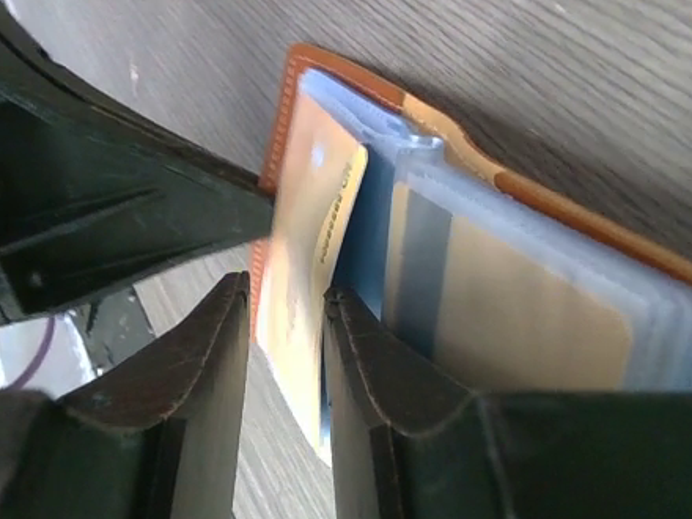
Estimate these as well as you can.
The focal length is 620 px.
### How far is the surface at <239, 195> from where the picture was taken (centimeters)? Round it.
18

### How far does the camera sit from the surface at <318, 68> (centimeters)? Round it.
17

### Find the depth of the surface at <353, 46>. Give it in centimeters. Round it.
16

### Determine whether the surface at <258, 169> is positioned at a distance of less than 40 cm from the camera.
yes

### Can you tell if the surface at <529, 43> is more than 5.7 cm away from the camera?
yes

